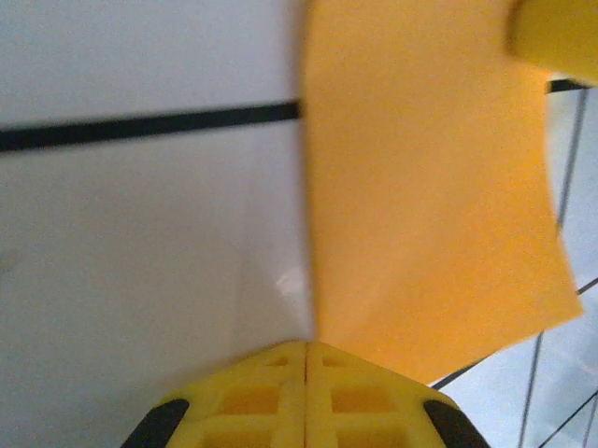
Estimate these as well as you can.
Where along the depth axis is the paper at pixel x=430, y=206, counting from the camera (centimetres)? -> 10.5 centimetres
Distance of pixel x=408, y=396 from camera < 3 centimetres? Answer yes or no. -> No
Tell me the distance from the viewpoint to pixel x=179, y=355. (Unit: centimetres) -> 7.6 centimetres
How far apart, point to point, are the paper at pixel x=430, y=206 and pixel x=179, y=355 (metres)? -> 0.075 metres
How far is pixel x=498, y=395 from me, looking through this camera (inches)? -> 6.5 inches
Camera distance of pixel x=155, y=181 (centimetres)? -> 6.4 centimetres
